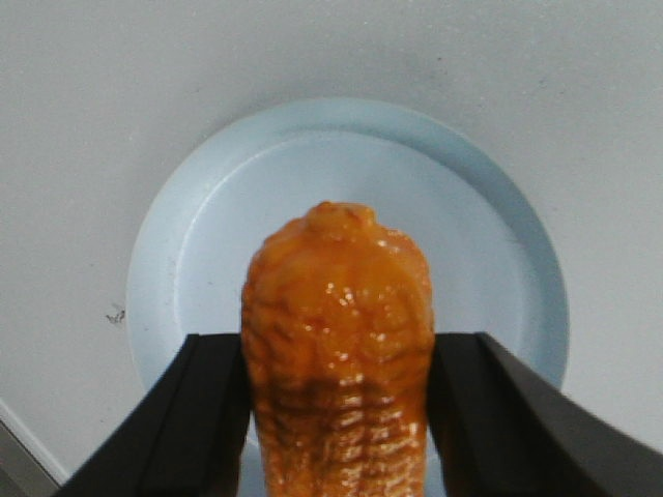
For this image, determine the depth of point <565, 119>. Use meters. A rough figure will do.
0.21 m
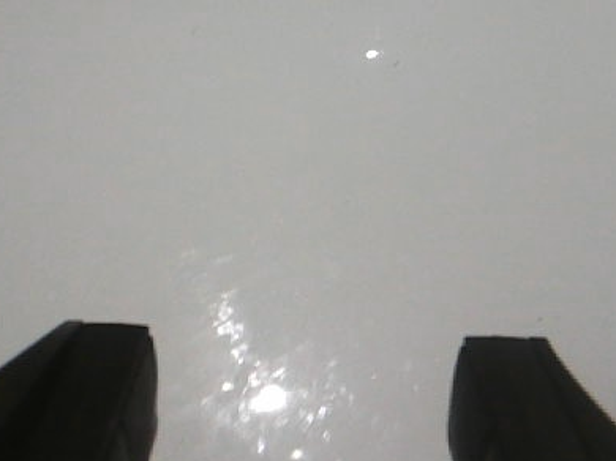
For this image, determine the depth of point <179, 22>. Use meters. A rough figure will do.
0.64 m
